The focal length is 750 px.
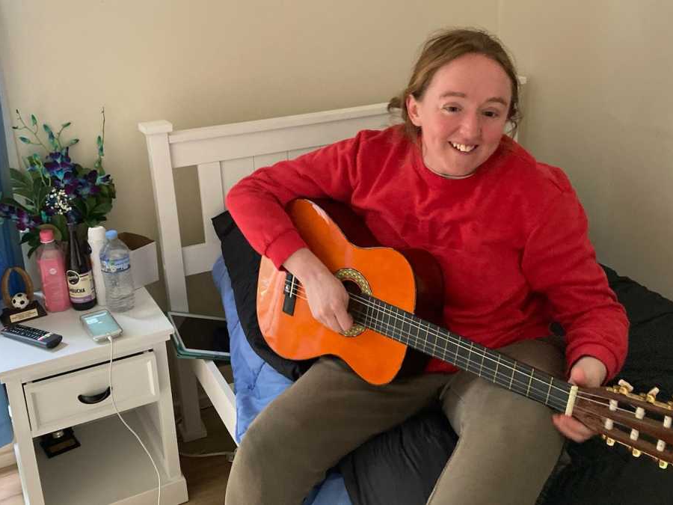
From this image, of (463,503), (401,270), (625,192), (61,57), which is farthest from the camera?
(625,192)

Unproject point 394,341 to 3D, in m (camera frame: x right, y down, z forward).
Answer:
(0.11, 0.16, 1.39)

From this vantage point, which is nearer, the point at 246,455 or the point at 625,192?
the point at 246,455

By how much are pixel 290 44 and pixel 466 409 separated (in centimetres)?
128

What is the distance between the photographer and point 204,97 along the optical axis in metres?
2.09

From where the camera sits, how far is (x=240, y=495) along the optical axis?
4.30ft

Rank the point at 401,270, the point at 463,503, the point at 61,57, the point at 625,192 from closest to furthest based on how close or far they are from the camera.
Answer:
the point at 463,503 < the point at 401,270 < the point at 61,57 < the point at 625,192

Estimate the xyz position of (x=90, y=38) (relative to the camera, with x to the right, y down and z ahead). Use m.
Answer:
(-0.63, -0.55, 1.90)

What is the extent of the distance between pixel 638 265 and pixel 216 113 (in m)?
1.32

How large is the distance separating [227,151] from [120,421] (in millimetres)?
852

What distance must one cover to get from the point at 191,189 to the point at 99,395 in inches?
26.4

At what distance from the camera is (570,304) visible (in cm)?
137

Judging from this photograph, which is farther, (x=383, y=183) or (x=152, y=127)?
(x=152, y=127)

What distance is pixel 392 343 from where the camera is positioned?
1395 millimetres

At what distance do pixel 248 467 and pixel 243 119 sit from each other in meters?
1.15

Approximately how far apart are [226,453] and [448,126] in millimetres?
1221

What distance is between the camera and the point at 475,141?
138cm

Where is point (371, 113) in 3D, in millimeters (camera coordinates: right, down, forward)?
(102, -411, 2219)

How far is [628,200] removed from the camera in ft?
7.35

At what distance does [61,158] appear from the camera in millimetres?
1810

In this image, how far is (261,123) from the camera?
206cm

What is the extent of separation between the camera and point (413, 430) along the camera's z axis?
137cm

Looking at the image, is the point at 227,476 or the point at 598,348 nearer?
the point at 598,348
